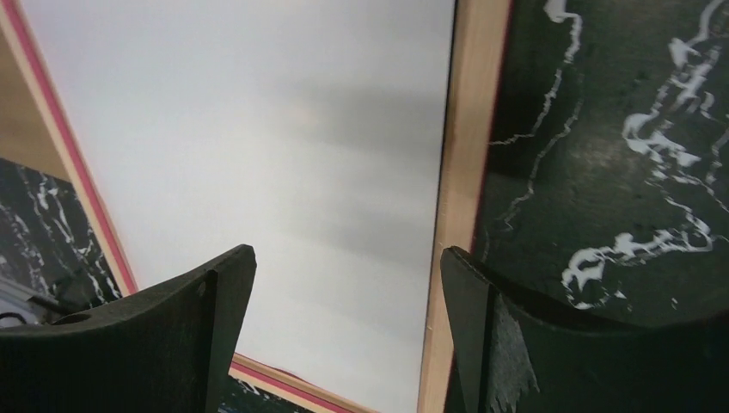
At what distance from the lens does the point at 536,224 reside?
0.191 meters

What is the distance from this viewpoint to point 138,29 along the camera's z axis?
0.231 m

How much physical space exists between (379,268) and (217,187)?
132 mm

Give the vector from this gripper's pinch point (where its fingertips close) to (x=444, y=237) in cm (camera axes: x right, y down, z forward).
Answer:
(5.1, -0.3, 5.3)

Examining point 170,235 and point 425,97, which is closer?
point 425,97

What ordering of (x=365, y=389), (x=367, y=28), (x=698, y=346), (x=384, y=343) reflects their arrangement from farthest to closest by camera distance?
(x=365, y=389) → (x=384, y=343) → (x=367, y=28) → (x=698, y=346)

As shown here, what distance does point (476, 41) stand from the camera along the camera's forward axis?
15.2cm

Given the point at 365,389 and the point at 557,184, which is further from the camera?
the point at 365,389

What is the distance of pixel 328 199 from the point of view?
0.234m

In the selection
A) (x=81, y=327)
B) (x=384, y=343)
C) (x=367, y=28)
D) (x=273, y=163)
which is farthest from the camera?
(x=384, y=343)

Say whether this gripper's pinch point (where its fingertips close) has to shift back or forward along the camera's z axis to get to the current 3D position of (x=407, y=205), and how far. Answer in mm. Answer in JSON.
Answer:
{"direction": "forward", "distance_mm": 63}

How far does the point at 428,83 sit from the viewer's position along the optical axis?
0.173 meters

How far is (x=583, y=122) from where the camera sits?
160 millimetres

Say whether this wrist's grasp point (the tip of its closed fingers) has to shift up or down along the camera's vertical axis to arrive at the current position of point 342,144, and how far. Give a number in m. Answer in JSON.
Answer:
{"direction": "up", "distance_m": 0.055}

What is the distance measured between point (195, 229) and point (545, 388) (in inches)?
11.45

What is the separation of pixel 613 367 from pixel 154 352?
8.3 centimetres

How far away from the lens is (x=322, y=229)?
0.815 feet

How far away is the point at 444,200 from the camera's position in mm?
196

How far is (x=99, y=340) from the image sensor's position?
6.1 centimetres

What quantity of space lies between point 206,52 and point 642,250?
25.6 centimetres

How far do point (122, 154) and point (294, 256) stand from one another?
0.529ft

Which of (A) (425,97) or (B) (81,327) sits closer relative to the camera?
(B) (81,327)

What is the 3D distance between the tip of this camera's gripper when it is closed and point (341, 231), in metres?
0.093

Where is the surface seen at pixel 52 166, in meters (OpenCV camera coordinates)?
(-0.296, -0.042, 0.349)

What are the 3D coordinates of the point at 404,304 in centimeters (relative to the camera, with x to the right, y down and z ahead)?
(2.6, 6.2, 24.8)

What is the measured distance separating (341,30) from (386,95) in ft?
0.123

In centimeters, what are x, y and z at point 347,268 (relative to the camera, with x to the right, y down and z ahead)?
(-1.2, 4.0, 25.5)
